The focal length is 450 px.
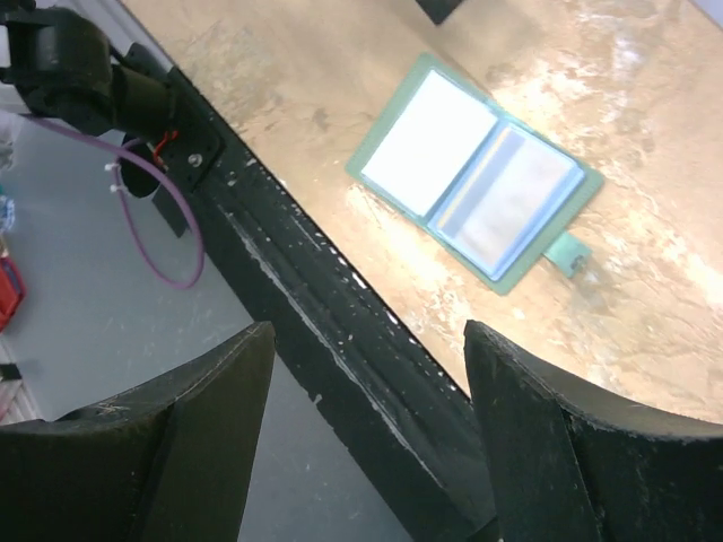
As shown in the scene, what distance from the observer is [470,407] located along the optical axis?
0.331 meters

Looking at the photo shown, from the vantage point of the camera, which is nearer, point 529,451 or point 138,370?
point 529,451

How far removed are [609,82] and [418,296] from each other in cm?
19.7

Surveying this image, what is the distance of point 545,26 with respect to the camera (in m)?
0.307

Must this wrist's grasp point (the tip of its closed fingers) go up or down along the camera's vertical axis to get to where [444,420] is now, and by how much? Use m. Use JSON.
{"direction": "down", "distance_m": 0.091}

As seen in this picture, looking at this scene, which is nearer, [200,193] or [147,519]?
[147,519]

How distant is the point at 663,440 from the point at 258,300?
1.310ft

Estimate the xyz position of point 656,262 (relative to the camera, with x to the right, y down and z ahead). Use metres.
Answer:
(0.180, -0.010, 0.276)

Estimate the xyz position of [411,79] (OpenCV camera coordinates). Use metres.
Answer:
(0.031, -0.148, 0.331)

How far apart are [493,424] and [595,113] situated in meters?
0.257

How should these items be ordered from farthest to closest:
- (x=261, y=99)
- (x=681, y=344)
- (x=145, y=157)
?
1. (x=145, y=157)
2. (x=261, y=99)
3. (x=681, y=344)

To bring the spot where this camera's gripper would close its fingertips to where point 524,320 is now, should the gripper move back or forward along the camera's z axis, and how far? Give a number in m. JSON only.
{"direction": "forward", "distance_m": 0.165}

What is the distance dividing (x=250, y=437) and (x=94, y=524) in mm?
62

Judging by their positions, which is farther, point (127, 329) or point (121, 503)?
point (127, 329)

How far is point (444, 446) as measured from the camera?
33.9 centimetres

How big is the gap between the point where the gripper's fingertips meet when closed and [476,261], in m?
0.192

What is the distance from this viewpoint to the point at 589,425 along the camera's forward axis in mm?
68

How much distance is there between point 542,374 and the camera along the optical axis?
98 mm

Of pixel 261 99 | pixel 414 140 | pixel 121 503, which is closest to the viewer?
pixel 121 503

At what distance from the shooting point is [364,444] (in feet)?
1.208

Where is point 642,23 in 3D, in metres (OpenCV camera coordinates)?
(0.173, -0.162, 0.279)

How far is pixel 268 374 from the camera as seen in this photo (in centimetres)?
14.1

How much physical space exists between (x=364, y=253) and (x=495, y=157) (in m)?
0.130

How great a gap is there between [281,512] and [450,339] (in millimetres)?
233

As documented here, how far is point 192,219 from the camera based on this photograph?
0.464 metres

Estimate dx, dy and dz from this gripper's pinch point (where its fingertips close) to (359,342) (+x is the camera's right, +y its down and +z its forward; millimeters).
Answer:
(-8, 37, 226)

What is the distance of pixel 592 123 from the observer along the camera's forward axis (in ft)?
0.960
